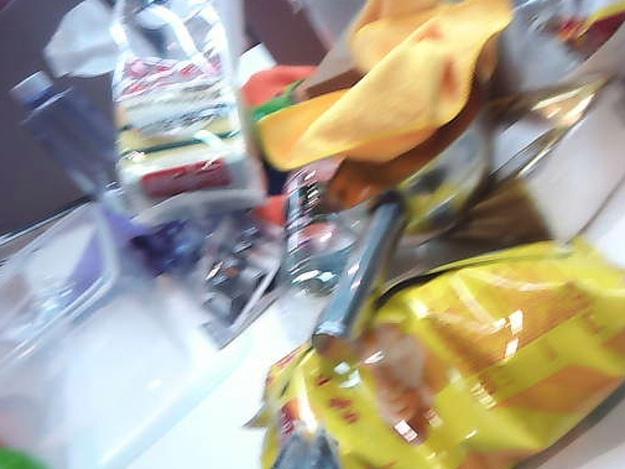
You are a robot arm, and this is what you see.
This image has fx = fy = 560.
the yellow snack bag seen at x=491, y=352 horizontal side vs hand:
Right
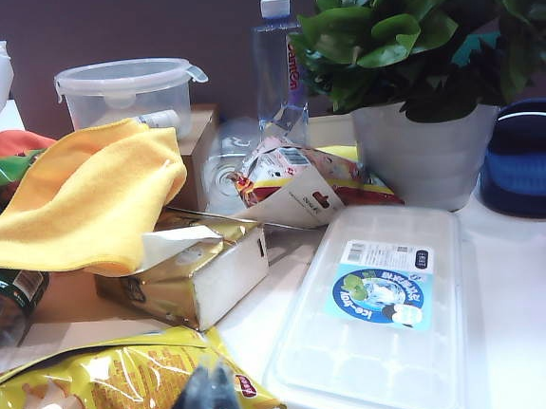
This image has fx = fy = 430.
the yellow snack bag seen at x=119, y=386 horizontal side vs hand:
Left
